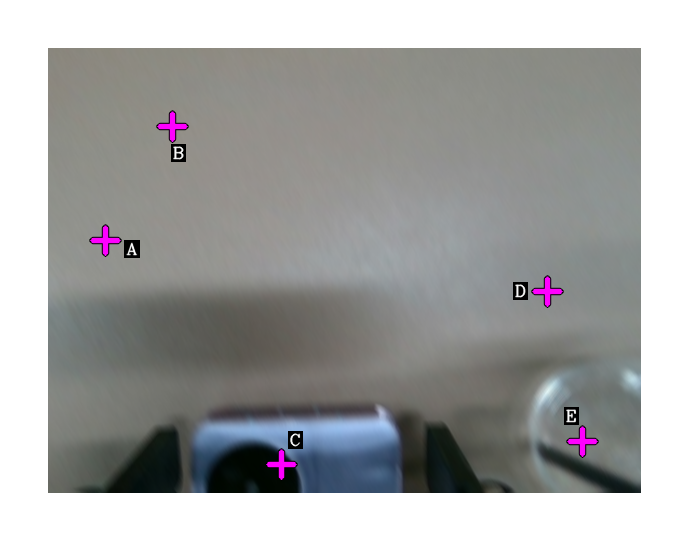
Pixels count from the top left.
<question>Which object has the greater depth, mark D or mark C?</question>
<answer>mark D</answer>
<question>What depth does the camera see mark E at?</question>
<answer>16.5 centimeters</answer>
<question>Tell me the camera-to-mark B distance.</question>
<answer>16.5 centimeters</answer>
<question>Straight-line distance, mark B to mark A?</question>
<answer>5.2 centimeters</answer>
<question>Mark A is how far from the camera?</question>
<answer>16.0 centimeters</answer>
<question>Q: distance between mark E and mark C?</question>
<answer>11.8 centimeters</answer>
